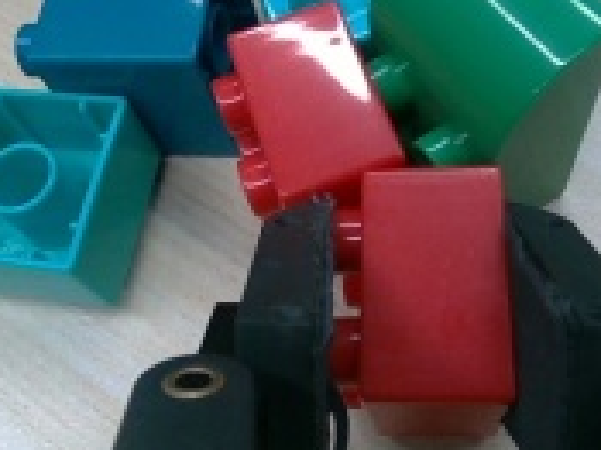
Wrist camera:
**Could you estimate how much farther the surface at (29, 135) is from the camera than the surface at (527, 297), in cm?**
6.6 cm

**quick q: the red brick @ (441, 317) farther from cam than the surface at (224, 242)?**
No

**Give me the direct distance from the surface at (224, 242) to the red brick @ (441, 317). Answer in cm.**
6.8 cm

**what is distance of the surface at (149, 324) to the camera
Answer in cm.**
13.5 cm

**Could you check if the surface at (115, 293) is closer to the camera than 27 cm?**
Yes

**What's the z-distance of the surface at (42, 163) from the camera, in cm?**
12.9 cm

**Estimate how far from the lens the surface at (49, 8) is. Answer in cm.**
12.8 cm

